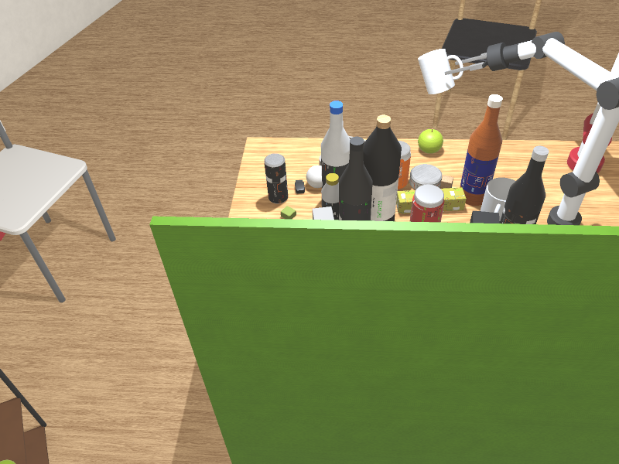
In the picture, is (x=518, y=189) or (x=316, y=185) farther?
(x=316, y=185)

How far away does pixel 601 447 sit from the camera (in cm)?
142.0

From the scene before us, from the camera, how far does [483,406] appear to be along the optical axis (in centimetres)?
130.8

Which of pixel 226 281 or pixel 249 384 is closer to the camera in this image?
pixel 226 281

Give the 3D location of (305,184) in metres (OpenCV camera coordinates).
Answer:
(-0.012, -0.131, 1.561)

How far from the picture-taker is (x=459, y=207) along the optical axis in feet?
4.79

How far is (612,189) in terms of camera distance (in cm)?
150.0

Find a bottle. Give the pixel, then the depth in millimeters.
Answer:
(482, 154), 1358 millimeters

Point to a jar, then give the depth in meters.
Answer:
(427, 204), 1.316 meters

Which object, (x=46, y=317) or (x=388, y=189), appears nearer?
(x=388, y=189)

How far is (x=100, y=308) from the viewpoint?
242.4cm

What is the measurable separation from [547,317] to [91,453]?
1647mm

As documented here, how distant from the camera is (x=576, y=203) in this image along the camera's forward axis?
1.34 meters

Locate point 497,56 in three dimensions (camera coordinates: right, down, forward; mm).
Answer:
(510, -478, 1545)

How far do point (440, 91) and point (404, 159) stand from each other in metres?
0.35

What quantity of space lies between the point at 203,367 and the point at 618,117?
40.28 inches

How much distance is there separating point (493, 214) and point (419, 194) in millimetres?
175

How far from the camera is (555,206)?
1417 mm

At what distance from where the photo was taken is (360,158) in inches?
47.86

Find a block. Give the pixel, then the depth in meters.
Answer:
(288, 213), 1.458 meters
